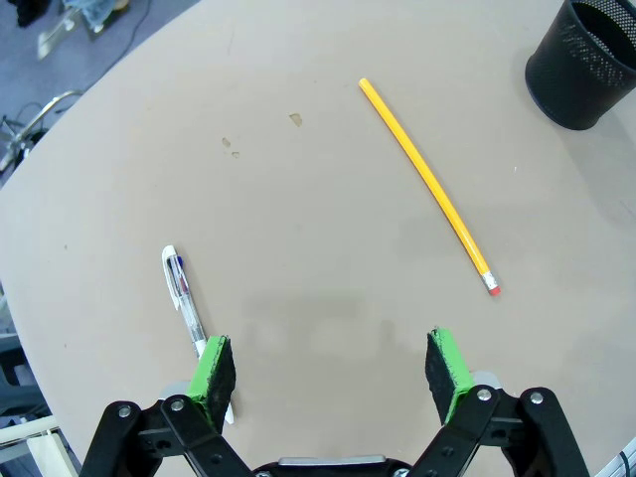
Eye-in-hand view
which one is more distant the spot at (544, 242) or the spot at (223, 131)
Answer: The spot at (223, 131).
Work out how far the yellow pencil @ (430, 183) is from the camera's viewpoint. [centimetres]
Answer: 24.2cm.
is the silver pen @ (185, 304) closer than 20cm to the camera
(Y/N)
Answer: N.
